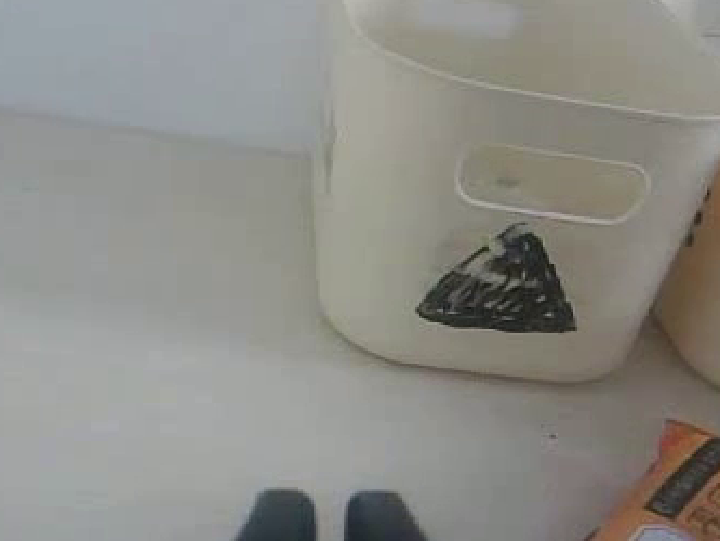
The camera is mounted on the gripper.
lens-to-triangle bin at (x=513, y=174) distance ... 0.441 m
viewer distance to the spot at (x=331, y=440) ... 0.434 m
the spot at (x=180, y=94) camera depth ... 0.663 m
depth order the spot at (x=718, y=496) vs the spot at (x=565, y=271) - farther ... the spot at (x=565, y=271)
